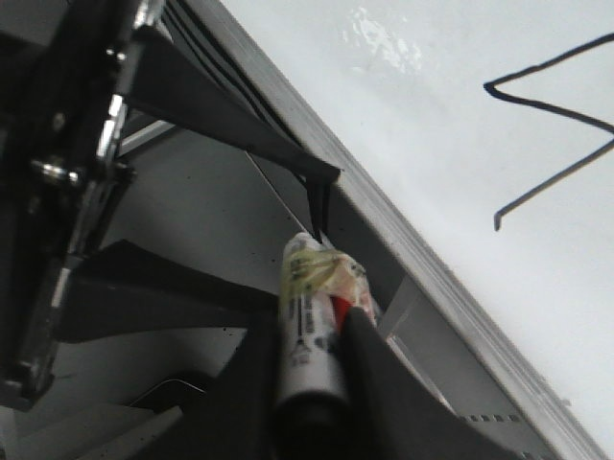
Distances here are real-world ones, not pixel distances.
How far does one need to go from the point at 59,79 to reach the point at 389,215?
0.593ft

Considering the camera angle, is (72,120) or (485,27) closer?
(72,120)

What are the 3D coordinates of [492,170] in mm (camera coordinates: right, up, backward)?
(89, 25, -231)

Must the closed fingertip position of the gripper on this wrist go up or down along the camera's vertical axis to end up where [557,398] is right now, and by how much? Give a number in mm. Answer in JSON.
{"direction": "down", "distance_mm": 52}

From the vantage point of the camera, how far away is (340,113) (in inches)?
11.00

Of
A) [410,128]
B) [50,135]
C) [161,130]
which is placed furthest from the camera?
[161,130]

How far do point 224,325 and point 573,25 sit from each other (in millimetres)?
193

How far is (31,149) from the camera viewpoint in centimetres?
12.5

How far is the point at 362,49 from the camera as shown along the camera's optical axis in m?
0.27

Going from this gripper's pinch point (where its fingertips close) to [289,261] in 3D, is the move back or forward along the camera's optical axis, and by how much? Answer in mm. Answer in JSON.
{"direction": "forward", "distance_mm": 31}

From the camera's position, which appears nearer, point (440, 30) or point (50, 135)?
point (50, 135)

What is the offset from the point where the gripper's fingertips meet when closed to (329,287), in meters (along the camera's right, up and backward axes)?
(0.004, 0.014, -0.009)

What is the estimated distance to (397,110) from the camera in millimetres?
258

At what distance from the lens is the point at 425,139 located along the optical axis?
0.25m

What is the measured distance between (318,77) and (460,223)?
0.401 ft

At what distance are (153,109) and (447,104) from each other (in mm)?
160

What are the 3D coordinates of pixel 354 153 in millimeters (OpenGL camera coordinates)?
(26, 39, -276)

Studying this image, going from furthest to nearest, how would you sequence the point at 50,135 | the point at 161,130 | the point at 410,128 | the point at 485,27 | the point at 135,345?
the point at 161,130, the point at 135,345, the point at 410,128, the point at 485,27, the point at 50,135

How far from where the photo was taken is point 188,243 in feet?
4.00

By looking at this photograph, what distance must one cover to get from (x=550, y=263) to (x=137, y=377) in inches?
42.25

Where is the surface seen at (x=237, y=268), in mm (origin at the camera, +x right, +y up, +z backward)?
(-186, -124, -1190)

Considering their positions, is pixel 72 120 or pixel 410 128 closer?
pixel 72 120

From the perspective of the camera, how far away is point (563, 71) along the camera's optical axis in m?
0.21

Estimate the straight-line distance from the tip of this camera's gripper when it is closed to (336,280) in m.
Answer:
0.02

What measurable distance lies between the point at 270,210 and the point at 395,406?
1.18 meters

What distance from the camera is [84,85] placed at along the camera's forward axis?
133mm

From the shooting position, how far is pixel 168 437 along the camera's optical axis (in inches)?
2.60
